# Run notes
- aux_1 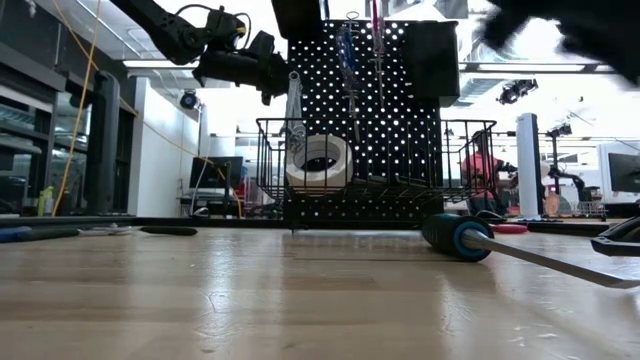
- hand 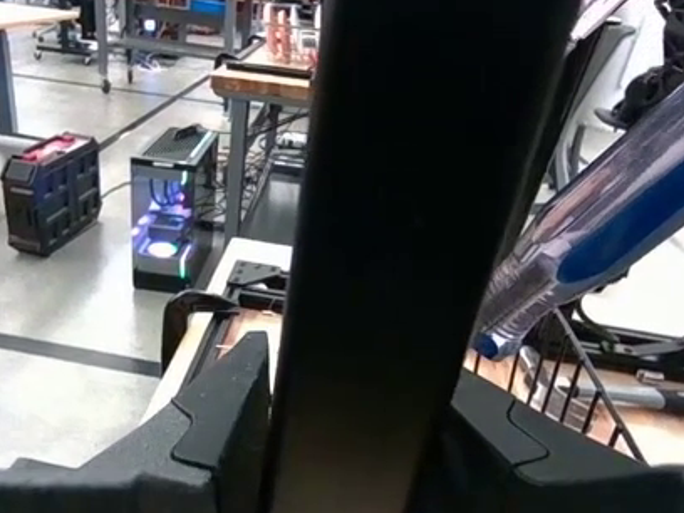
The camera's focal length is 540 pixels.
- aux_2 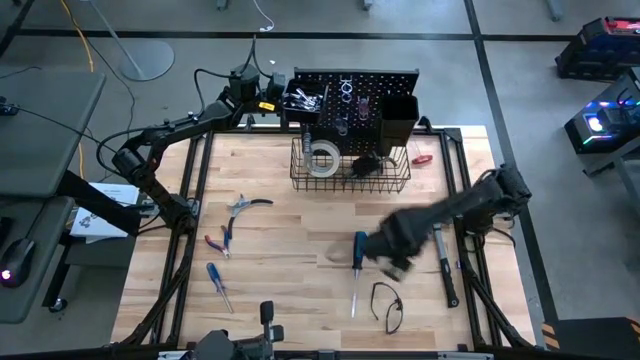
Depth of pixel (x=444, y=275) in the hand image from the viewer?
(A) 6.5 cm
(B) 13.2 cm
A
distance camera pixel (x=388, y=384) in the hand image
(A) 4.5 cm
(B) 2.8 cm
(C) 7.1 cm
C
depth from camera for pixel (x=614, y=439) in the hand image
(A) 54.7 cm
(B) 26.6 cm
A
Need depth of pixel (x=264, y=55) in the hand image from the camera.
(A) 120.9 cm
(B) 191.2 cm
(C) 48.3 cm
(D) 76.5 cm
B
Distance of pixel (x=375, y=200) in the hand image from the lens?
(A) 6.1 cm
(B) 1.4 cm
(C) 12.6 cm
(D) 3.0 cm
A
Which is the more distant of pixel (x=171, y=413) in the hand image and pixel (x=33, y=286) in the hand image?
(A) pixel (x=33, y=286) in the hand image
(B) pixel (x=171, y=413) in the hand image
A
